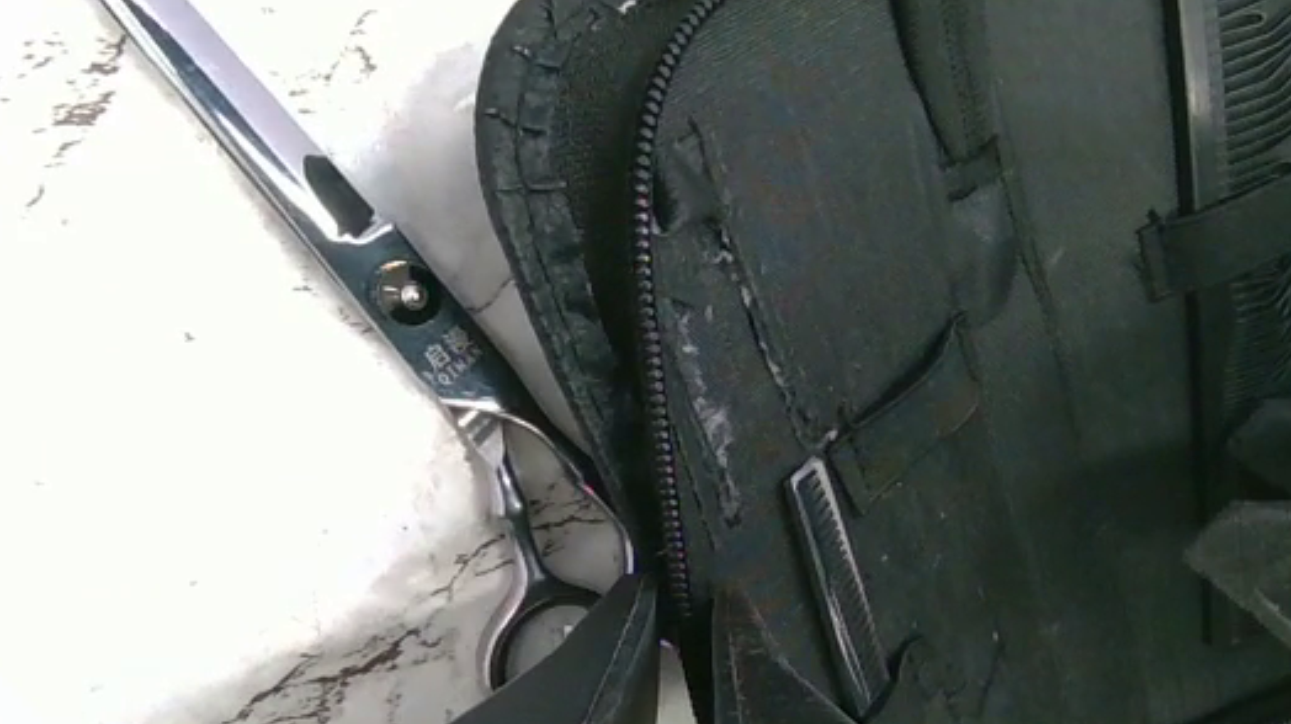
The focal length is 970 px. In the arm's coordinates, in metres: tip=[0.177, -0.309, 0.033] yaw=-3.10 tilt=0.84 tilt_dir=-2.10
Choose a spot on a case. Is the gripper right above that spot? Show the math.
Case: pixel (910, 213)
Spot straight below the gripper: (677, 613)
Error right in the picture ~ 0.053 m
Error up in the picture ~ 0.063 m
Picture right, in the arm's axes = (cos(yaw), sin(yaw)) = (cos(-3.10), sin(-3.10)) = (-0.999, -0.042)
Picture up, in the arm's axes = (-sin(yaw), cos(yaw)) = (0.042, -0.999)
Move = error right * picture right + error up * picture up = 0.053 * (-0.999, -0.042) + 0.063 * (0.042, -0.999) = (-0.050, -0.065) m
Goal = tip + move = (0.177, -0.309) + (-0.050, -0.065) = (0.127, -0.374) m
Distance to move = sqrt((-0.050)**2 + (-0.065)**2) = 0.082 m
Lined up (within 0.02 m)? 0.082 >= 0.02, so no
